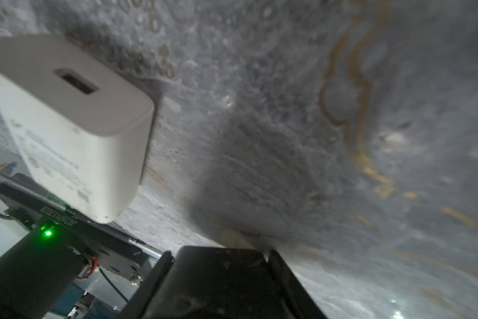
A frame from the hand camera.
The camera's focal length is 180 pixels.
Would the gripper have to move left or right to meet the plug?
left
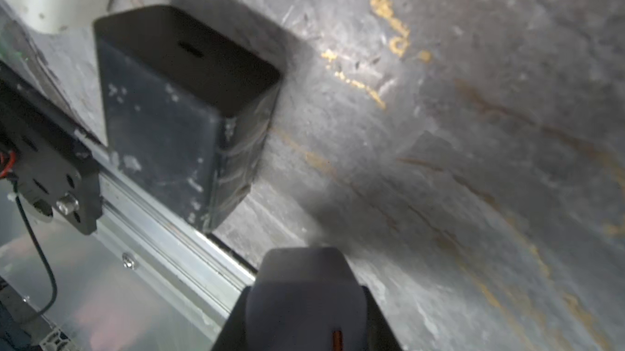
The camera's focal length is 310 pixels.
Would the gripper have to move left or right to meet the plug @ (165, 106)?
left
